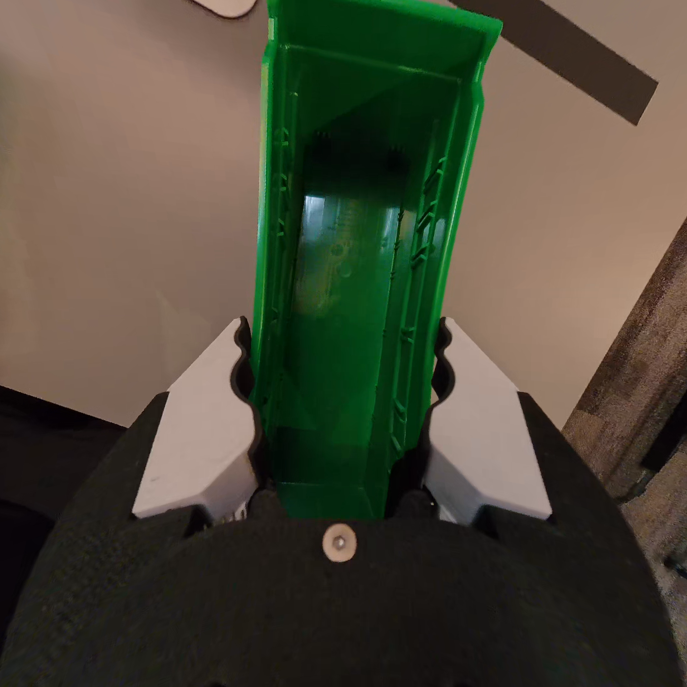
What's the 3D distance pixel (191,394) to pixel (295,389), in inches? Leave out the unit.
5.4
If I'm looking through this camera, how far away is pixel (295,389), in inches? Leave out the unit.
8.7
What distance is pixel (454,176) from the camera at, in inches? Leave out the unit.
5.4
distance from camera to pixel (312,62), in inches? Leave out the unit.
6.0
